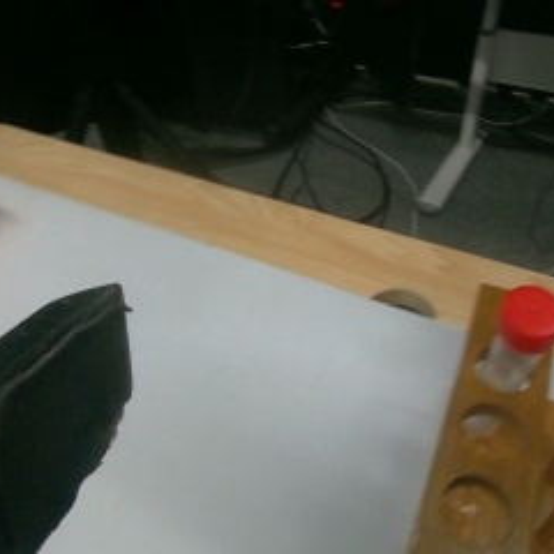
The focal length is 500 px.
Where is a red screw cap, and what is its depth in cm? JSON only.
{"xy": [532, 310], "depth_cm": 16.2}
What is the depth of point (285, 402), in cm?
28.8
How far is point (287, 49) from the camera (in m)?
1.542
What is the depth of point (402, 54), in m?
1.523
